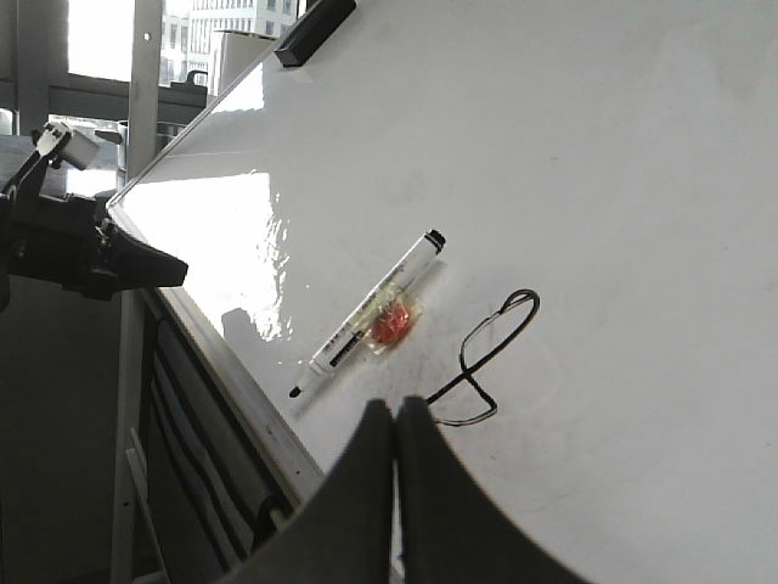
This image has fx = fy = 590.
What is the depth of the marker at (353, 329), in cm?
37.0
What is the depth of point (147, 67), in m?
0.899
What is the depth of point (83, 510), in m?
1.063
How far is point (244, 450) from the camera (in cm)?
46.2
